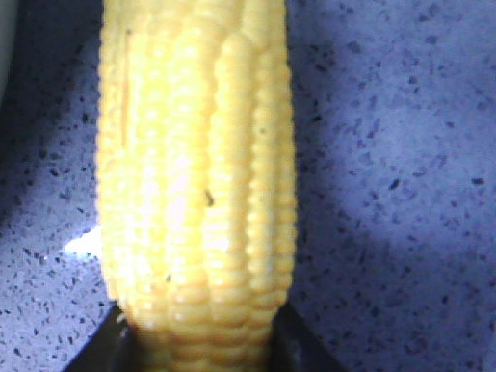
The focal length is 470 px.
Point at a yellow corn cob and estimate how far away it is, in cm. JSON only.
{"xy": [197, 208], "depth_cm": 8.6}
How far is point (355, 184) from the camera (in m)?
0.130
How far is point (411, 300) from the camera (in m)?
0.129
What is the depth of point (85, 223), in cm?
14.6
